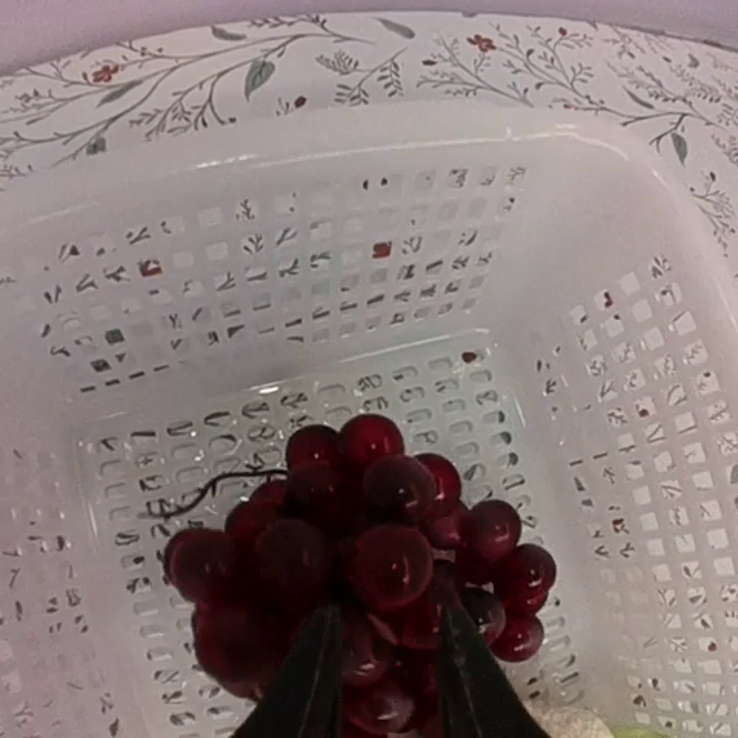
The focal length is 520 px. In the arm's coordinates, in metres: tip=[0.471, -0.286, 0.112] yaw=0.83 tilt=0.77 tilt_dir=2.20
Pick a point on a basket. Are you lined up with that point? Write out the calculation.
Basket: at (494, 277)
Where the gripper would land if lowered straight down: (381, 618)
Offset right in the image ≈ 0.055 m
Offset up in the image ≈ 0.114 m
Image right, in the arm's axes = (cos(yaw), sin(yaw)) = (cos(0.83), sin(0.83)) = (0.675, 0.738)
Image up, in the arm's axes = (-sin(yaw), cos(yaw)) = (-0.738, 0.675)
Move = offset right × image right + offset up × image up = 0.055 × (0.675, 0.738) + 0.114 × (-0.738, 0.675) = (-0.047, 0.118) m
New position = tip + move = (0.471, -0.286) + (-0.047, 0.118) = (0.424, -0.168) m
Distance to move = √((-0.047)² + 0.118²) = 0.127 m
Lined up (within 0.02 m)? 0.127 ≥ 0.02, so no
